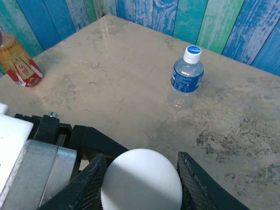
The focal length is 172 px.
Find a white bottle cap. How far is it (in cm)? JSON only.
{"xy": [141, 181], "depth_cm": 8.1}
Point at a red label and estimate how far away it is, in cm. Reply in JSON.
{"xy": [21, 68], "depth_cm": 44.5}
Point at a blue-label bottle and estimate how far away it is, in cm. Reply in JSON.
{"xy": [186, 78], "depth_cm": 33.9}
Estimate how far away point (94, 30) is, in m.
0.671
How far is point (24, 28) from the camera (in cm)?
57.6
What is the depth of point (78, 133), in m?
0.144
